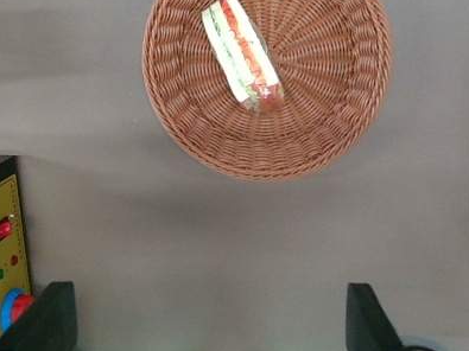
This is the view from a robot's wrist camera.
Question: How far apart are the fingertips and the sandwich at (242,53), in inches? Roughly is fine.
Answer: 14

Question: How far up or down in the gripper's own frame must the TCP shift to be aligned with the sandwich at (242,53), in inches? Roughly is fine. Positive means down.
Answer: -4

